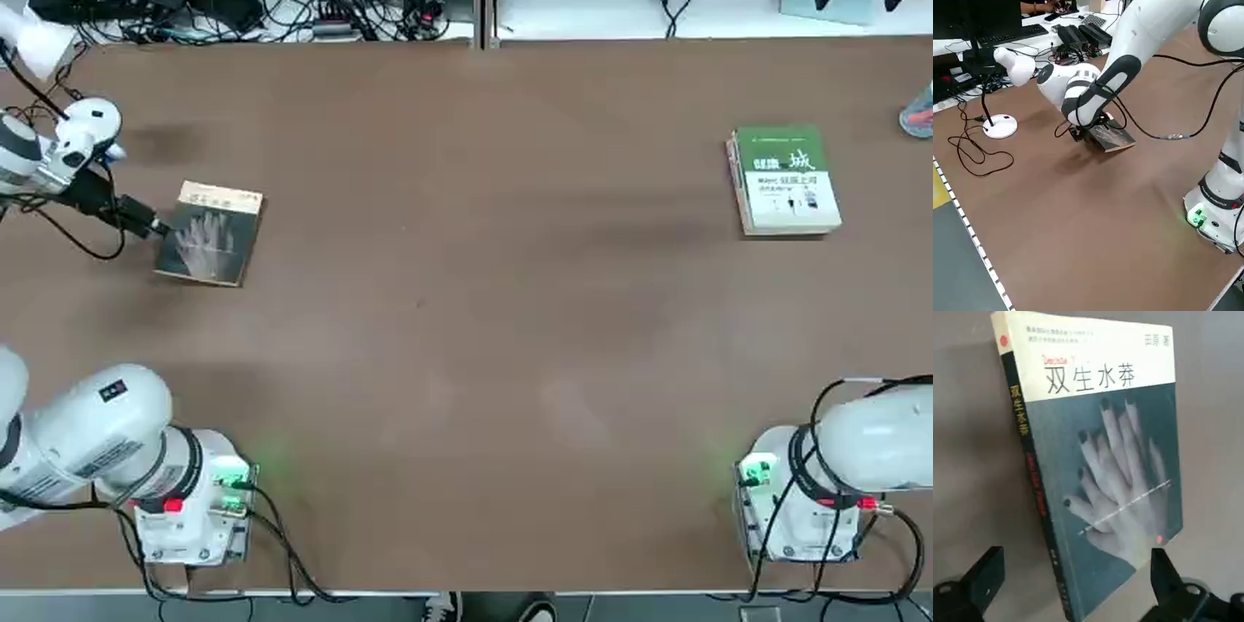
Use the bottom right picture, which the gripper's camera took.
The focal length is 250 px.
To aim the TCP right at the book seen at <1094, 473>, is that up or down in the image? up
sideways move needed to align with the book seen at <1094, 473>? right by 0.009 m
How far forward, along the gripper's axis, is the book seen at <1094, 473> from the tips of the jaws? 0.037 m
